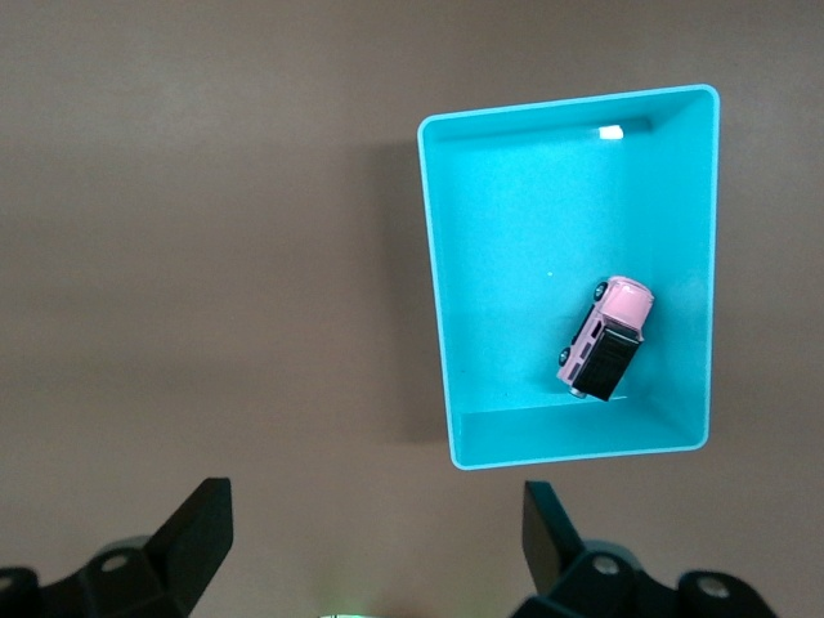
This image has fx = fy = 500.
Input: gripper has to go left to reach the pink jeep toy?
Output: no
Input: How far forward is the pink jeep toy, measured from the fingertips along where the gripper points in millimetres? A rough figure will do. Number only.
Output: 325
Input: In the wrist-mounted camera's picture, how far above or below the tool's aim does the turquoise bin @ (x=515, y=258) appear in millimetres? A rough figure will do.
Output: up by 73
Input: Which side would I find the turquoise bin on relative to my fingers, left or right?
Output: right
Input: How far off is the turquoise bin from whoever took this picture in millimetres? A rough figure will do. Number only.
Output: 528
